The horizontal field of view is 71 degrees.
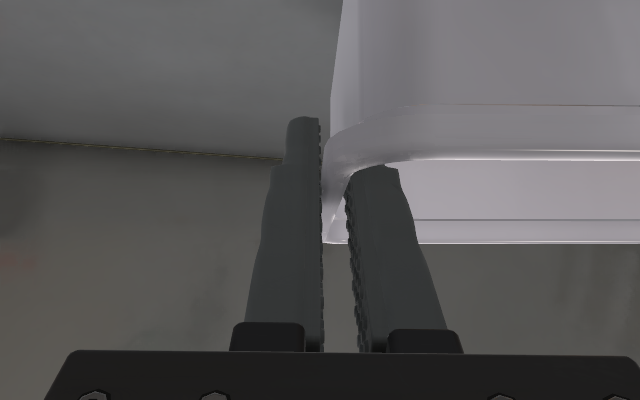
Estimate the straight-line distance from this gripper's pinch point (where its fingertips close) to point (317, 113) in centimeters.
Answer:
28.6

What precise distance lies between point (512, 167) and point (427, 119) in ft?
0.665

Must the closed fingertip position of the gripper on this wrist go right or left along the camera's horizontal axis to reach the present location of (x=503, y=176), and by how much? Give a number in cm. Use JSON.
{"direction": "right", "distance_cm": 10.6}

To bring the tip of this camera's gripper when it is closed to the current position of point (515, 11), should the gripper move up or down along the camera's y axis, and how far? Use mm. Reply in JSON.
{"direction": "up", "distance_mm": 20}

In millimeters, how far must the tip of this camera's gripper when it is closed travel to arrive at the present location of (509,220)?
148

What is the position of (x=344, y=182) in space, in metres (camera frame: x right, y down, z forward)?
(0.006, -0.004, 0.111)

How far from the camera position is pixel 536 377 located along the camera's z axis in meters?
0.061

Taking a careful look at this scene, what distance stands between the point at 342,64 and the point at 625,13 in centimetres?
9.0

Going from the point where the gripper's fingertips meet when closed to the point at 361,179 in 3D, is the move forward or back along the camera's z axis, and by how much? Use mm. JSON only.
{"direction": "back", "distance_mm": 42}

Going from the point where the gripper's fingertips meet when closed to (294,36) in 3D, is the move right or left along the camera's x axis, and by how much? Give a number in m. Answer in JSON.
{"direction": "left", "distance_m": 0.022}

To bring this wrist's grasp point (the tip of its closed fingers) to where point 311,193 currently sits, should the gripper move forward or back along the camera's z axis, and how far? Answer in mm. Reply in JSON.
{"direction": "back", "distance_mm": 48}

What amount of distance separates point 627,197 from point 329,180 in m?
0.239

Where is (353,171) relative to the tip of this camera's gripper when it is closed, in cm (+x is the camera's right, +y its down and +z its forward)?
(0.4, 1.7, -6.6)

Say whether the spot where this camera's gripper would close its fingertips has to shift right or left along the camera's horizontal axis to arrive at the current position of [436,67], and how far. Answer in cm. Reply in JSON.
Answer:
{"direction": "right", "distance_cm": 2.2}

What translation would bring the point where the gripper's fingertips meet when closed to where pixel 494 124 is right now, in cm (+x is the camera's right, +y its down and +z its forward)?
(3.1, 0.8, -7.9)

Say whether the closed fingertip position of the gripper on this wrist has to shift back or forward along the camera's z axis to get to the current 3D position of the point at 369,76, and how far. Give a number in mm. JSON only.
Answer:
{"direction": "back", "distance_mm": 59}

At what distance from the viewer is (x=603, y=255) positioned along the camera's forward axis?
0.703 metres

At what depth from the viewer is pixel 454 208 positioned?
0.857 ft

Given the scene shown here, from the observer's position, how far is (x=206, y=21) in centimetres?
29.4

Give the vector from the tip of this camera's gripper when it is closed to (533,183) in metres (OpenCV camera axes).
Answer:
(0.124, 0.013, 0.099)
